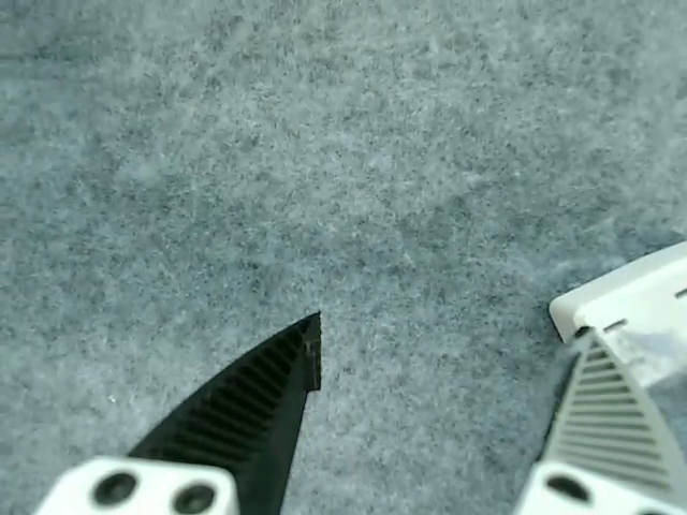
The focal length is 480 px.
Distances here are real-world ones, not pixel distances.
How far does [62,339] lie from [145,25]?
0.108 metres

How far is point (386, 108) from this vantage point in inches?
6.05

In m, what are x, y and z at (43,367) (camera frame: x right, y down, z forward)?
(-0.102, 0.037, 0.165)

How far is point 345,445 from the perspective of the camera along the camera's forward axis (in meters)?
0.160

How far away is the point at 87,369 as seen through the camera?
0.538 ft

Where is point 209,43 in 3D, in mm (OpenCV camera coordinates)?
(-43, -69, 157)

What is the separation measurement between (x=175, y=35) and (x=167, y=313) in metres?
0.090

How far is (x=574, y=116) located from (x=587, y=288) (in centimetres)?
5.3

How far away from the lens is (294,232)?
0.514 ft

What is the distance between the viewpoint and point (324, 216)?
156 millimetres

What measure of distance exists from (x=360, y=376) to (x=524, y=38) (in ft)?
0.387

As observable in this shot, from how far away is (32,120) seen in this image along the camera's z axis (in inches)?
6.39

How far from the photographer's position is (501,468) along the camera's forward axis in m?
0.157

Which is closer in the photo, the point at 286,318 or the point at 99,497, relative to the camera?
the point at 99,497

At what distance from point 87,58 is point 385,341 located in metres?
0.135

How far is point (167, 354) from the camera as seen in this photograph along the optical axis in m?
0.161

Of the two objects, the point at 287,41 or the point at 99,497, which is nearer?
the point at 99,497

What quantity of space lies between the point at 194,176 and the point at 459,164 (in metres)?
0.085

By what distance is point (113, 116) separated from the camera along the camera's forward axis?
160 millimetres

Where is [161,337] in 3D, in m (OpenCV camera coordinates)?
(-0.060, 0.026, 0.161)
